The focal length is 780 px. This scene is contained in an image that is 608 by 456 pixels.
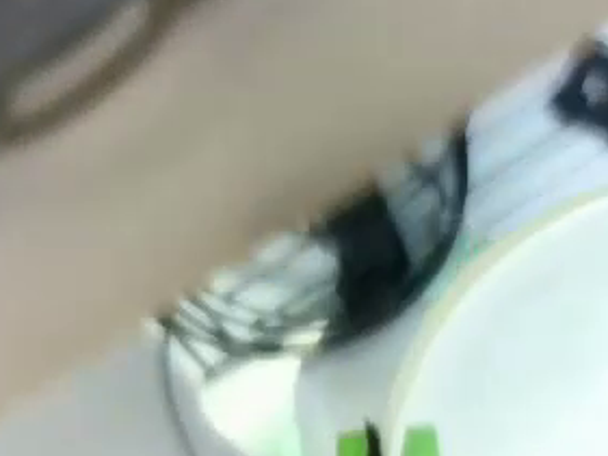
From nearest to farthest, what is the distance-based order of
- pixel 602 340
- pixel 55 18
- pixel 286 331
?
pixel 602 340, pixel 55 18, pixel 286 331

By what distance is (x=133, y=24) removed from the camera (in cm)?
31.5

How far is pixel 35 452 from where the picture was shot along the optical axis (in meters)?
0.56

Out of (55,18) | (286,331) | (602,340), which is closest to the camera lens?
(602,340)

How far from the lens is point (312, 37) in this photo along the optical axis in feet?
1.08

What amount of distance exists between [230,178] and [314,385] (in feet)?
0.56

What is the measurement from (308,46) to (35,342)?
0.20 metres

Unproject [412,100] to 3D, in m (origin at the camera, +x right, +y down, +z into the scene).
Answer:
(0.048, -0.057, 0.347)

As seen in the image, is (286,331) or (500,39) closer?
(500,39)

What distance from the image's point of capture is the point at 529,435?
0.483 feet

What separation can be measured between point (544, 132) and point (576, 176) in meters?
0.04

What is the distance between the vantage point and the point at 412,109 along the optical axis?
34.8 cm

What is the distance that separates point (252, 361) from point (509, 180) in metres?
0.21

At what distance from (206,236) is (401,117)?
0.343 feet

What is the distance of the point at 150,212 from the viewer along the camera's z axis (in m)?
0.35

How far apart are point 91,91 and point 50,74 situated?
19 mm

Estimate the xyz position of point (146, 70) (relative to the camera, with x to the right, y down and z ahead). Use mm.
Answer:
(-68, -67, 325)

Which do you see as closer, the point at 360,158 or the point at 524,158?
the point at 360,158

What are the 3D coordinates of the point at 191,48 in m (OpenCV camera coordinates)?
(-0.048, -0.076, 0.324)

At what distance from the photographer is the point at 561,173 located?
510 mm

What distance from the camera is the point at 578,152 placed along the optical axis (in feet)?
1.65

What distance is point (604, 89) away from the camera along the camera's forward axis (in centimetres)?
48.7
